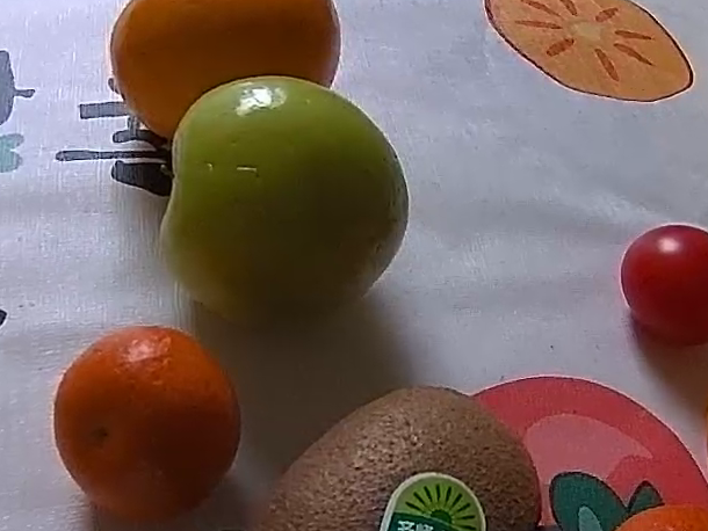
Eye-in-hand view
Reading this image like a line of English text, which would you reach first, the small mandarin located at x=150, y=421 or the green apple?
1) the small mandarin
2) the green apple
1) the small mandarin
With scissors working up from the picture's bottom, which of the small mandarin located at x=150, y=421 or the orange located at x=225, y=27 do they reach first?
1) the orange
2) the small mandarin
2) the small mandarin
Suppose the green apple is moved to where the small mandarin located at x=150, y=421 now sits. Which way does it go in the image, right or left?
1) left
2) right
1) left
